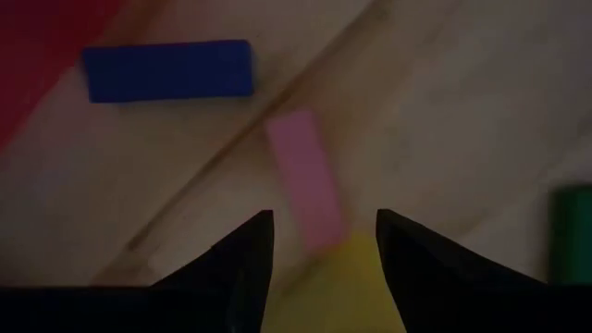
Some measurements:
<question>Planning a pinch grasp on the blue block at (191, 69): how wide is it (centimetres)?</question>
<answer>around 2.4cm</answer>
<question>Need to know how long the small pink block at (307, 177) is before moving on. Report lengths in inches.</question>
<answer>around 3.2in</answer>
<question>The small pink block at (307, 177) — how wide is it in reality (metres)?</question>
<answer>around 0.026m</answer>
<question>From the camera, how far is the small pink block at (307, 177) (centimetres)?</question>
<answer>around 16.2cm</answer>
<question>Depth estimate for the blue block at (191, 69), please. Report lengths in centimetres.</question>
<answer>around 14.1cm</answer>
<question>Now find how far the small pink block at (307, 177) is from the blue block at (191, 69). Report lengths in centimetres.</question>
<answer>around 7.8cm</answer>
